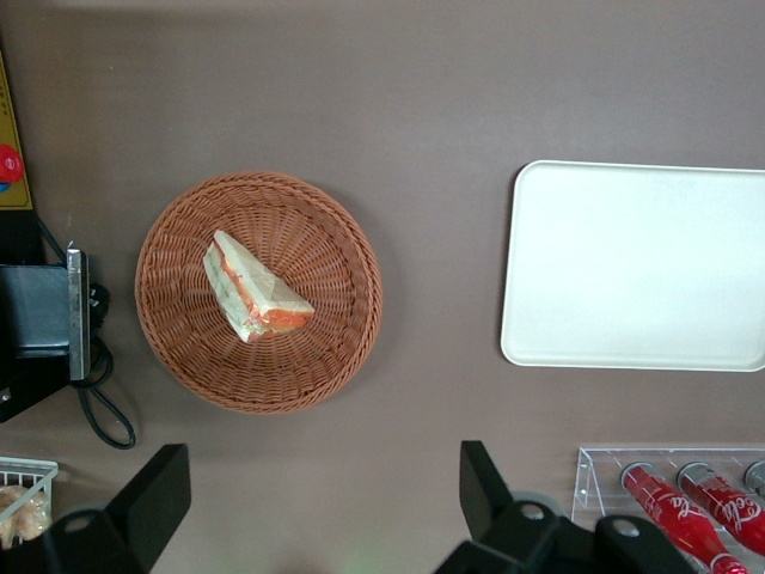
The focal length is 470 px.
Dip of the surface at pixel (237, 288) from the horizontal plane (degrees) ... 44
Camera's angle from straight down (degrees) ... 11
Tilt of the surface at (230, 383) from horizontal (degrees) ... 55
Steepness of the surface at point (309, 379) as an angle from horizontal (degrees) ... 52
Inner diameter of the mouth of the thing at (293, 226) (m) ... 0.274
